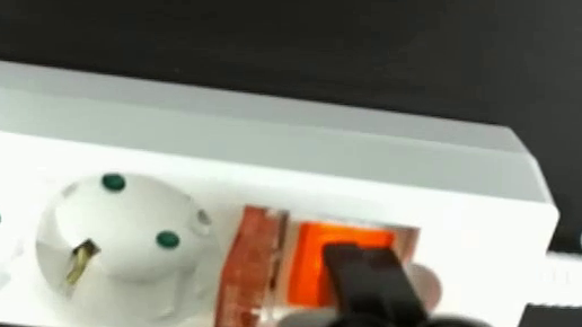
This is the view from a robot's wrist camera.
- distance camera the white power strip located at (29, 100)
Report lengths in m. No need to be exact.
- roughly 0.18 metres
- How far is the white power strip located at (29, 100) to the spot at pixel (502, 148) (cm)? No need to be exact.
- roughly 10 centimetres
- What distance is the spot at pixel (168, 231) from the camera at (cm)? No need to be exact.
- roughly 19 centimetres
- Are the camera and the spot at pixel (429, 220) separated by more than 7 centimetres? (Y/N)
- Y
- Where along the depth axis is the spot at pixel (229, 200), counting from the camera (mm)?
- roughly 171 millimetres
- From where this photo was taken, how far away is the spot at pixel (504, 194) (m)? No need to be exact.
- roughly 0.17 metres
